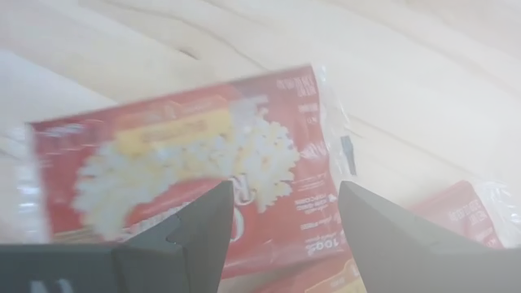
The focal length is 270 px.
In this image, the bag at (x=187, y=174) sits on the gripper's left.
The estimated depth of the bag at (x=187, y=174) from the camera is 14.0 centimeters.
